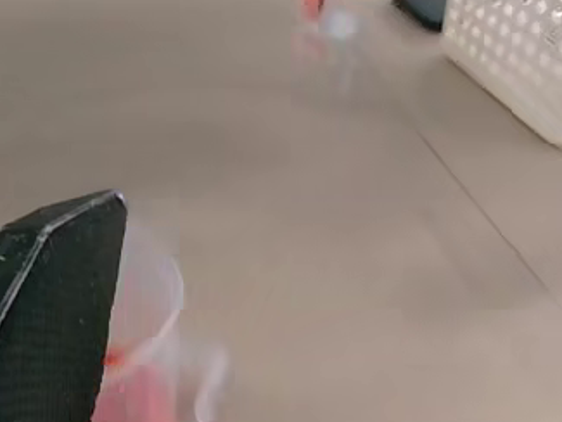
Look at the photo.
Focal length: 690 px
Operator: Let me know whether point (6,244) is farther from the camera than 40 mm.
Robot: yes
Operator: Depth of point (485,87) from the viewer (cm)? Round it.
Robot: 48 cm
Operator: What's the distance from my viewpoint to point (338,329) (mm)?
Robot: 304 mm
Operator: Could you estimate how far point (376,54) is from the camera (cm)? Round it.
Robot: 51 cm
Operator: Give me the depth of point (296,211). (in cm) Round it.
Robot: 36 cm
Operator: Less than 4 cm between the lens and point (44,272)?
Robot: no
